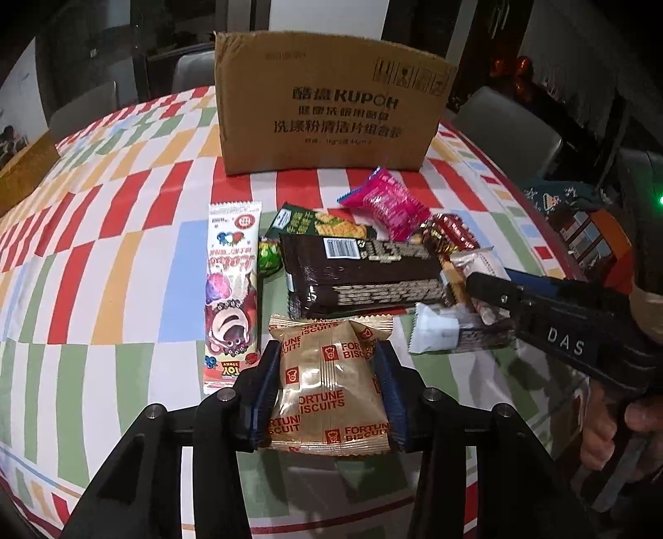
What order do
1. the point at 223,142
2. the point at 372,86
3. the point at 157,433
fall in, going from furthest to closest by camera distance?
1. the point at 223,142
2. the point at 372,86
3. the point at 157,433

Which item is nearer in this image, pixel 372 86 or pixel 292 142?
pixel 372 86

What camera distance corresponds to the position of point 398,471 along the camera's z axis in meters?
0.12

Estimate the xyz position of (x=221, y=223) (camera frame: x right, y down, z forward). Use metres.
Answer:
(-0.073, -0.040, 0.161)

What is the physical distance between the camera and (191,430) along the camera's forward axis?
64 millimetres

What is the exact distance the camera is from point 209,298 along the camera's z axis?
0.469 ft

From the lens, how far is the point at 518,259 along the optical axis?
0.23m

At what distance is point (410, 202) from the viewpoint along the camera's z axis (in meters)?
0.20

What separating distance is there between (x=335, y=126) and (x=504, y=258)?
22.3cm

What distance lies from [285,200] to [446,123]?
0.47m

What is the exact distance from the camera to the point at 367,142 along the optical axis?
0.786 feet

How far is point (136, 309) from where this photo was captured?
0.15 meters

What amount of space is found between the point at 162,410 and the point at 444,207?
0.30 m

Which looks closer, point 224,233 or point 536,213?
point 224,233

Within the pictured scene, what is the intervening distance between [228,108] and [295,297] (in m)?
0.17

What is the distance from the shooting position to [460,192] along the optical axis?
28.1cm

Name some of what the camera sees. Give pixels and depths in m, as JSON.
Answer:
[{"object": "gold fortune biscuit packet", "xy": [329, 383], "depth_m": 0.093}]

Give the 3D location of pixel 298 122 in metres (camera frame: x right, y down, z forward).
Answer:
(-0.028, -0.150, 0.204)
